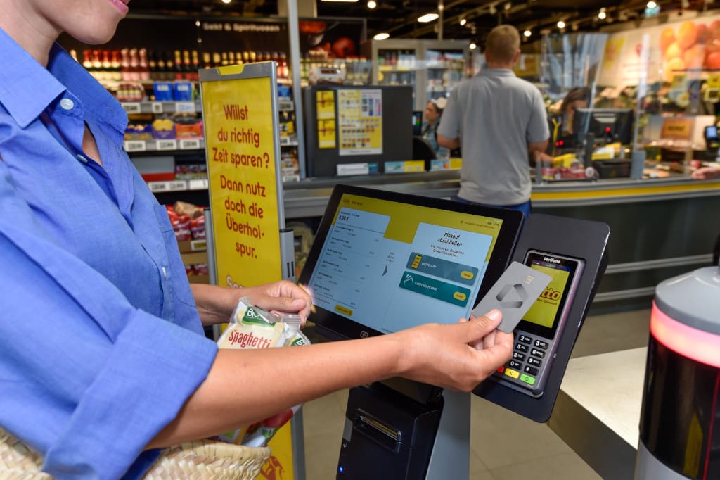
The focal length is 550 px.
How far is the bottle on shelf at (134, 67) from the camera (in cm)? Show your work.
Edges: (133, 48), (133, 81)
Actual size ≈ 29.7 cm
Size in the image = 81 − 48 = 33 px
Depth = focal length × actual size ÷ size in the image = 550 × 29.7 ÷ 33 = 495.0 cm
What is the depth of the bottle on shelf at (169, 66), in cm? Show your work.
Edges: (169, 53), (170, 80)
Actual size ≈ 25.8 cm
Size in the image = √((170 − 169)² + (80 − 53)²) = 27 px
Depth = focal length × actual size ÷ size in the image = 550 × 25.8 ÷ 27 = 525.6 cm
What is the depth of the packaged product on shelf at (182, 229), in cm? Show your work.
Edges: (180, 215), (180, 241)
Actual size ≈ 15.0 cm
Size in the image = 241 − 215 = 26 px
Depth = focal length × actual size ÷ size in the image = 550 × 15.0 ÷ 26 = 317.3 cm
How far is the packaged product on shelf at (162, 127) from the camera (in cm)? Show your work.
Edges: (151, 128), (175, 128)
Actual size ≈ 15.6 cm
Size in the image = 175 − 151 = 24 px
Depth = focal length × actual size ÷ size in the image = 550 × 15.6 ÷ 24 = 357.5 cm
